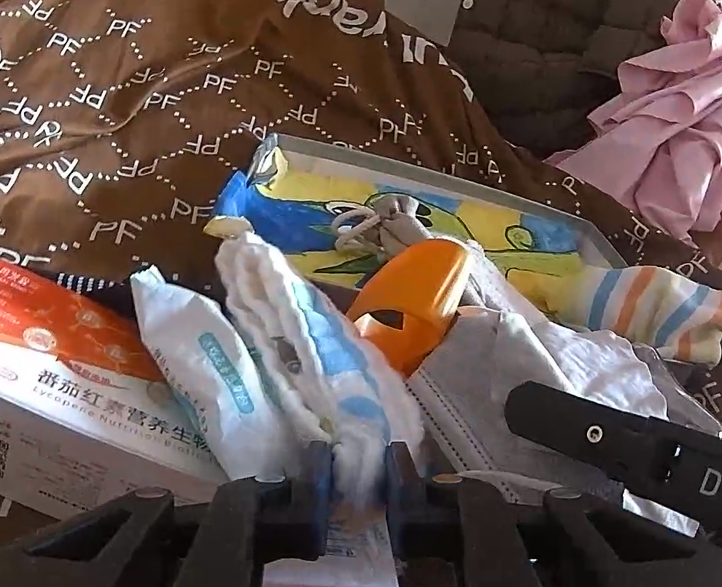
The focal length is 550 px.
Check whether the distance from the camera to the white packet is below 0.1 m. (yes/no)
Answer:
No
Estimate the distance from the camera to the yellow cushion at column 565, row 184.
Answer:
No yellow cushion in this image
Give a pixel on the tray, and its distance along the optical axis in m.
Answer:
column 450, row 202, 0.553 m
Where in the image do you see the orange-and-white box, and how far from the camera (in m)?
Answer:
column 47, row 385, 0.151 m
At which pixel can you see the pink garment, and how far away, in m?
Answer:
column 717, row 114, 0.543 m
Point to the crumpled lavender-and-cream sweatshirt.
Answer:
Crumpled lavender-and-cream sweatshirt not found
